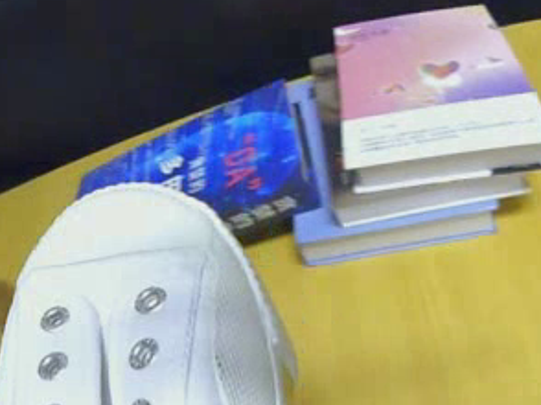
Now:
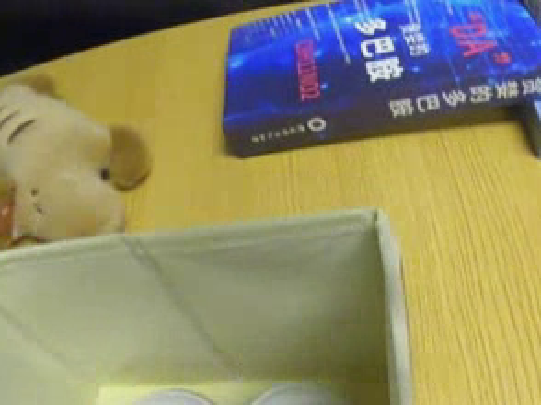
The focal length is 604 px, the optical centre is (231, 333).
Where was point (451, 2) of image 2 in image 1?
[237, 125]
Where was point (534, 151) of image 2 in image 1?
[301, 260]
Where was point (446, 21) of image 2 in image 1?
[225, 148]
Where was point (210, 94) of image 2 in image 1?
hidden
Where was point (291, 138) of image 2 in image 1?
hidden
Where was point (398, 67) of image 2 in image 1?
hidden
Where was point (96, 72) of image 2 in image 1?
out of view
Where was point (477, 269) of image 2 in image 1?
hidden
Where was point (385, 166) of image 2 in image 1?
hidden
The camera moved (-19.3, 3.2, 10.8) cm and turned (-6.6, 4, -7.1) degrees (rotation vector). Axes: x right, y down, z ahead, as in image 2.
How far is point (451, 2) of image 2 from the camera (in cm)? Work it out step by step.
Same point in image 1: (237, 125)
Lens distortion: too large to triangulate
Depth ≈ 42.4 cm
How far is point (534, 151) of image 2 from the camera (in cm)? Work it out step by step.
Same point in image 1: (301, 260)
Lens distortion: too large to triangulate
Depth ≈ 40.6 cm
